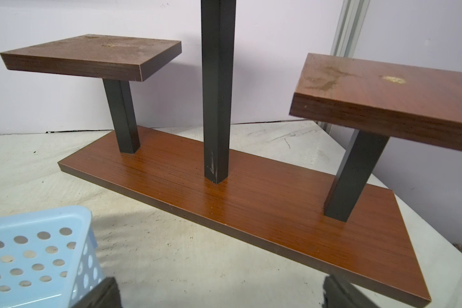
Query: from the fingertips, is the basket seen at (x=7, y=271) under 10 inches away
Answer yes or no.
Result: yes
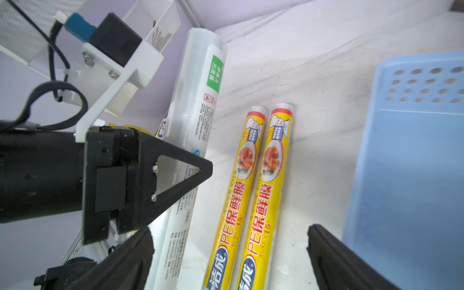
Query: from the fingertips, is the white green-printed plastic wrap roll seen at (x=186, y=124) under 3.2 inches away
Answer yes or no.
Result: no
